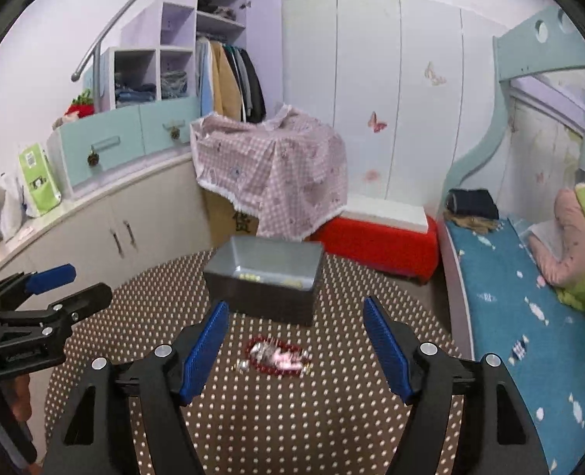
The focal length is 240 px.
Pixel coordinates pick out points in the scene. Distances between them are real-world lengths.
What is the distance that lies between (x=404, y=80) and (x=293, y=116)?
2.462 ft

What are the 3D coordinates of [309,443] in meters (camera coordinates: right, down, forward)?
(0.016, 0.192, 0.162)

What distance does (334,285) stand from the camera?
14.20 inches

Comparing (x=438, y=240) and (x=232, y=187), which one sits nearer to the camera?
(x=232, y=187)

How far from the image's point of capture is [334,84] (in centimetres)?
129.4

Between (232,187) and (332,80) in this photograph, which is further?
(332,80)

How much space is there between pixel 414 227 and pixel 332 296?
1096 mm

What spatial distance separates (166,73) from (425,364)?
1377mm

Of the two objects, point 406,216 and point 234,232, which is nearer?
point 234,232

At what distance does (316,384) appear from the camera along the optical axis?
220 mm

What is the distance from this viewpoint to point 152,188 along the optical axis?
865mm

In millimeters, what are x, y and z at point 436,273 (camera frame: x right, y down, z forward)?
(1001, 244, 1429)

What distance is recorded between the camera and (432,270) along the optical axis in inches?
49.33

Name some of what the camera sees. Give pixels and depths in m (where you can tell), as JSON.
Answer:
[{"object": "blue sheet", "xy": [521, 327]}, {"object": "cream cabinet", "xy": [116, 226], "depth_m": 0.730}, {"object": "box", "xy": [266, 292], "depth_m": 0.274}, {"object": "white slab", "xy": [388, 214], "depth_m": 1.328}]

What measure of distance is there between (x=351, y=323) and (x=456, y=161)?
4.758 feet

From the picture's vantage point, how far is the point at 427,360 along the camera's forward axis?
0.062 metres

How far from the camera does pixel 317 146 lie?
1.168 m

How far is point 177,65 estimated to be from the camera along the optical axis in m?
0.960
